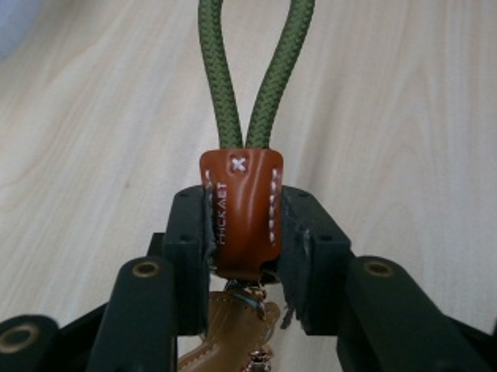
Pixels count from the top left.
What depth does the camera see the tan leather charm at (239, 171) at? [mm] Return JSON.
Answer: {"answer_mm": 94}
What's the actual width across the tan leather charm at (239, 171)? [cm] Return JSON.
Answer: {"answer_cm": 1.9}
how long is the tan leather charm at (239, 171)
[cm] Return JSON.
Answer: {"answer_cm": 3.6}
